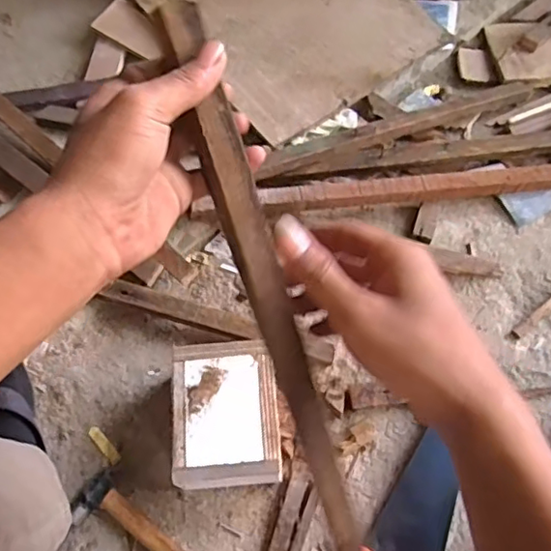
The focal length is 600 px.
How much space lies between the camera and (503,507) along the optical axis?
0.27 m

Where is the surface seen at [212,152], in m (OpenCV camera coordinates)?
(-0.035, -0.068, 0.329)

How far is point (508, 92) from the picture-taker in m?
0.98

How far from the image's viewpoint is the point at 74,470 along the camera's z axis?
75.4 cm

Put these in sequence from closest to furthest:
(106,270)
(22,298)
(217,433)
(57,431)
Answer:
(22,298), (106,270), (217,433), (57,431)

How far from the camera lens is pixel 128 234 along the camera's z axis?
0.951 ft

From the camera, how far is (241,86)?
2.938 ft

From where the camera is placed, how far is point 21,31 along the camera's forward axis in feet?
3.28

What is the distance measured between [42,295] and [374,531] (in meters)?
0.60

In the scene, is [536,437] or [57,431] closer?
[536,437]

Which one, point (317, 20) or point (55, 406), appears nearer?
point (55, 406)

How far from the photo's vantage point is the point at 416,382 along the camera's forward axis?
282mm

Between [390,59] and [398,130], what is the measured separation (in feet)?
0.41

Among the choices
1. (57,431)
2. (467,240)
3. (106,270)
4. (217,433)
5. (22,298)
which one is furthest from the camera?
(467,240)

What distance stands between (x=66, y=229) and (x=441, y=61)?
916mm

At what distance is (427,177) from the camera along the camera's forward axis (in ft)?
2.93

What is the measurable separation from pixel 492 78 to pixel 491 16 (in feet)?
0.45

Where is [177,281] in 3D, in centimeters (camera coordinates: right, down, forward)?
(-14.2, 0.9, 86.1)

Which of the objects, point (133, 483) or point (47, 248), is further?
point (133, 483)

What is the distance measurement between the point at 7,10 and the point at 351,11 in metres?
0.58

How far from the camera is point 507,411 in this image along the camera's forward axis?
269mm

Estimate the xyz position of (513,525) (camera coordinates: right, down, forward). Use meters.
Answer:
(0.106, 0.112, 0.269)

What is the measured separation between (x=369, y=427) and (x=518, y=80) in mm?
628
